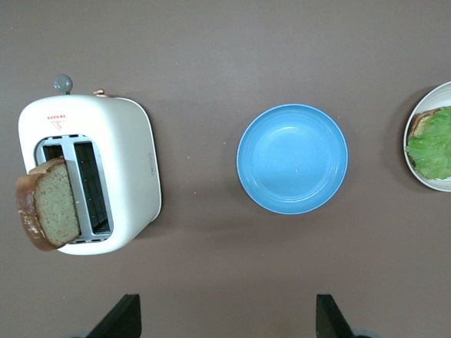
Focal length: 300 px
Relative to my fingertips, how far to the side is the toaster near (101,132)? Measure in inches. Number only. Count right as positive.
=> -7.1
How much further along its pointing direction must the tool tip go to reach the level of the blue plate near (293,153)? Measure in inches. Number only.
=> 15.4
Guess how far the toaster is from the lens. Measure in inches. Number only.
=> 15.2
